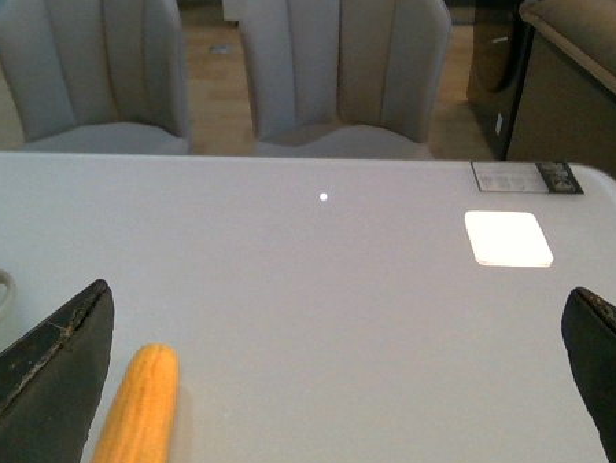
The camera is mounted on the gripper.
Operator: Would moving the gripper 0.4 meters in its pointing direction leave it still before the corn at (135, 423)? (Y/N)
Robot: N
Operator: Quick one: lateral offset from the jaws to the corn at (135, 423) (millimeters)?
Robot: Just about 121 millimeters left.
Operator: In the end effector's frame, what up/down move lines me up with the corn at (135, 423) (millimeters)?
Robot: It's 275 millimeters down in the gripper's frame.
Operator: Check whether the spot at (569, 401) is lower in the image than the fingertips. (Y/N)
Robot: Y.
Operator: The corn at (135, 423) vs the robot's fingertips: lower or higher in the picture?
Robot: In the picture, the corn at (135, 423) appears lower than the robot's fingertips.
